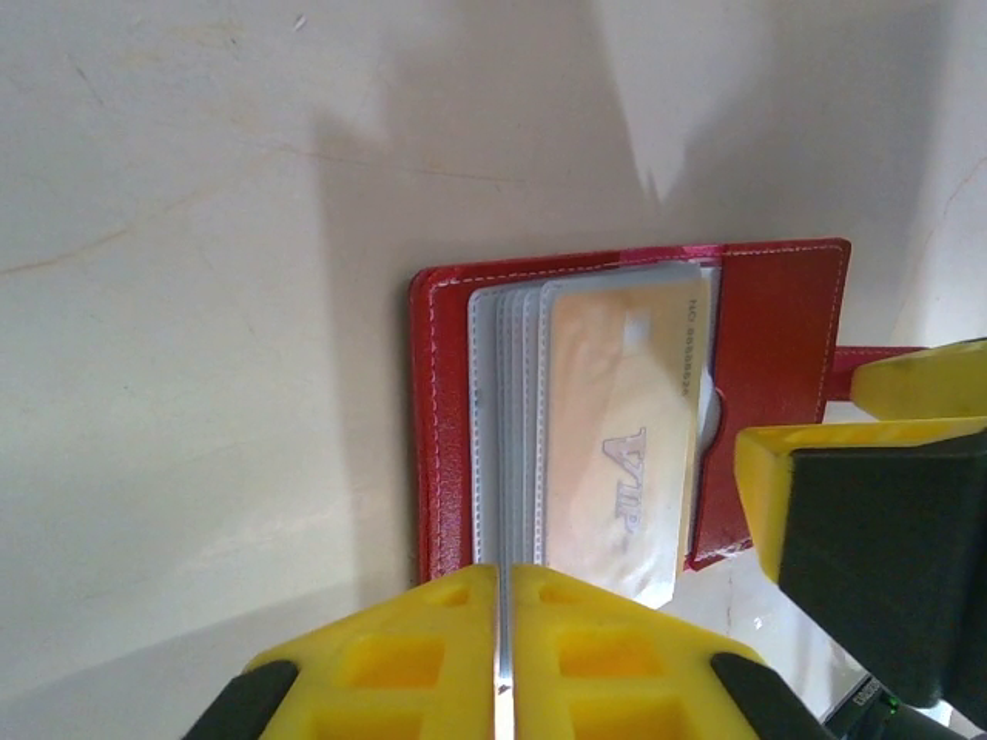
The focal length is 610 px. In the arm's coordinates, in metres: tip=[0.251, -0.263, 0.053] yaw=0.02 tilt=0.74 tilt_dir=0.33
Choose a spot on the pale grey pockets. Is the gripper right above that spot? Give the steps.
Pale grey pockets: pixel (501, 417)
Going straight down, the gripper lands at: (385, 514)
Gap right in the image ≈ 0.021 m
Gap up in the image ≈ 0.019 m
Image right, in the arm's axes = (cos(yaw), sin(yaw)) = (cos(0.02), sin(0.02)) = (1.000, 0.020)
Image up, in the arm's axes = (-sin(yaw), cos(yaw)) = (-0.020, 1.000)
Move = gap right × image right + gap up × image up = 0.021 × (1.000, 0.020) + 0.019 × (-0.020, 1.000) = (0.021, 0.019) m
New position = tip + move = (0.251, -0.263) + (0.021, 0.019) = (0.272, -0.244) m
Distance to move = √(0.021² + 0.019²) = 0.028 m
Lined up (within 0.02 m)? 0.028 ≥ 0.02, so no
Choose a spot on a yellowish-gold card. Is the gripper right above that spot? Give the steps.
Yellowish-gold card: pixel (617, 447)
Going straight down, the gripper lands at: (385, 514)
Gap right in the image ≈ 0.051 m
Gap up in the image ≈ 0.005 m
Image right, in the arm's axes = (cos(yaw), sin(yaw)) = (cos(0.02), sin(0.02)) = (1.000, 0.020)
Image up, in the arm's axes = (-sin(yaw), cos(yaw)) = (-0.020, 1.000)
Move = gap right × image right + gap up × image up = 0.051 × (1.000, 0.020) + 0.005 × (-0.020, 1.000) = (0.051, 0.006) m
New position = tip + move = (0.251, -0.263) + (0.051, 0.006) = (0.302, -0.257) m
Distance to move = √(0.051² + 0.006²) = 0.051 m
Lined up (within 0.02 m)? 0.051 ≥ 0.02, so no
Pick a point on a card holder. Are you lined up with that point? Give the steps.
Card holder: pixel (771, 347)
Going straight down, the gripper lands at: (385, 514)
Gap right in the image ≈ 0.127 m
Gap up in the image ≈ 0.017 m
Image right, in the arm's axes = (cos(yaw), sin(yaw)) = (cos(0.02), sin(0.02)) = (1.000, 0.020)
Image up, in the arm's axes = (-sin(yaw), cos(yaw)) = (-0.020, 1.000)
Move = gap right × image right + gap up × image up = 0.127 × (1.000, 0.020) + 0.017 × (-0.020, 1.000) = (0.127, 0.020) m
New position = tip + move = (0.251, -0.263) + (0.127, 0.020) = (0.378, -0.243) m
Distance to move = √(0.127² + 0.020²) = 0.129 m
Lined up (within 0.02 m)? 0.129 ≥ 0.02, so no
